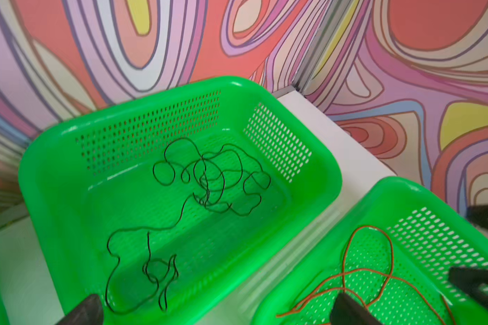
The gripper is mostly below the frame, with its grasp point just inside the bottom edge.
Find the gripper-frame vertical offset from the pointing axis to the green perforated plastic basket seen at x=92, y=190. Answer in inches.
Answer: 3.4in down
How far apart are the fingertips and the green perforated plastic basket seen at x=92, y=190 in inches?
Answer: 12.5in
